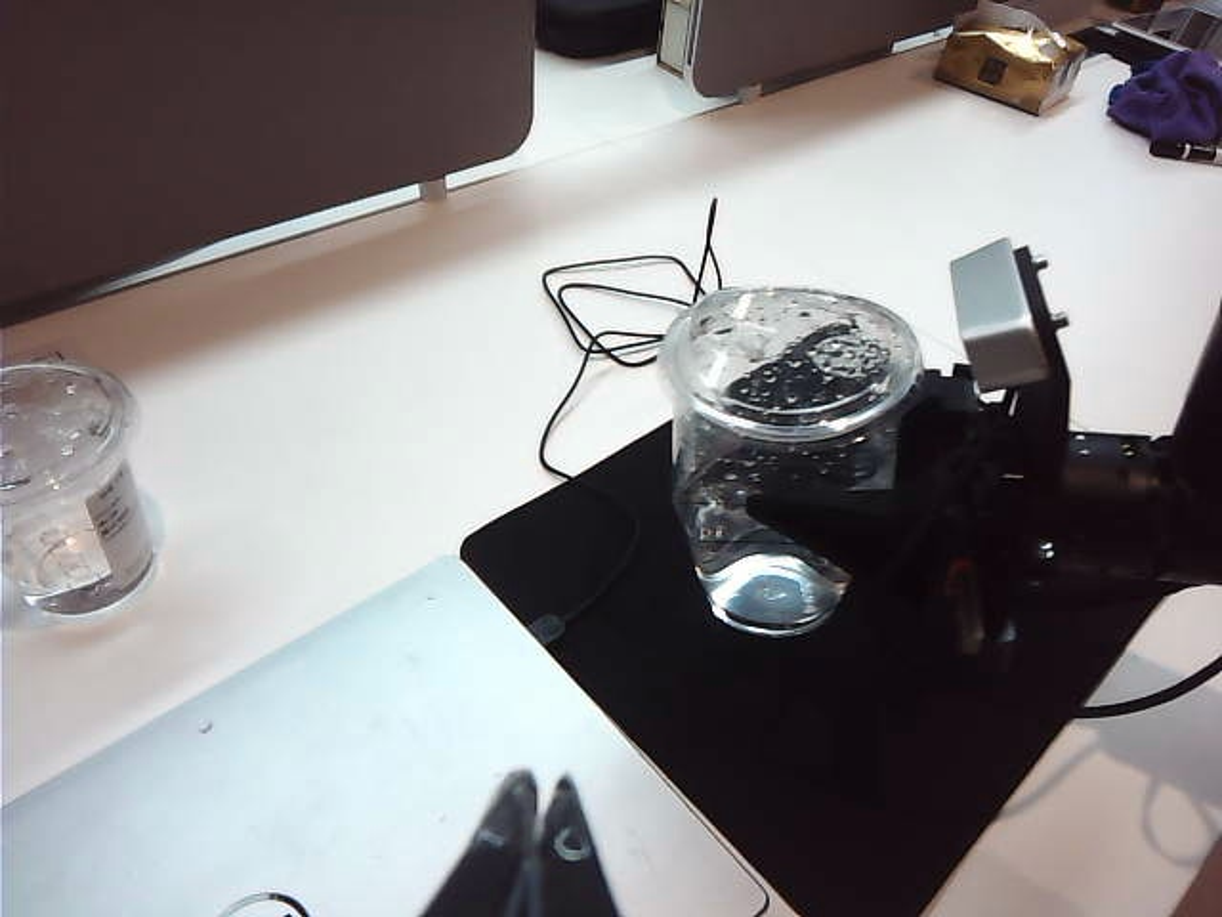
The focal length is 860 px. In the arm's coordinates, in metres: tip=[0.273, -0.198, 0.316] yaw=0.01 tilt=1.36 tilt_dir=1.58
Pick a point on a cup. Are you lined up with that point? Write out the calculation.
Cup: pixel (79, 545)
Going straight down, the gripper lands: below the picture
Gap right in the picture: about -0.239 m
Gap up in the picture: about 0.225 m
Picture right, in the arm's axes = (cos(yaw), sin(yaw)) = (cos(0.01), sin(0.01)) = (1.000, 0.010)
Picture up, in the arm's axes = (-sin(yaw), cos(yaw)) = (-0.010, 1.000)
Move = gap right * picture right + gap up * picture up = -0.239 * (1.000, 0.010) + 0.225 * (-0.010, 1.000) = (-0.241, 0.223) m
Goal = tip + move = (0.273, -0.198) + (-0.241, 0.223) = (0.032, 0.025) m
Distance to move = sqrt((-0.241)^2 + 0.223^2) = 0.328 m
Lined up (within 0.02 m)? 0.328 >= 0.02, so no
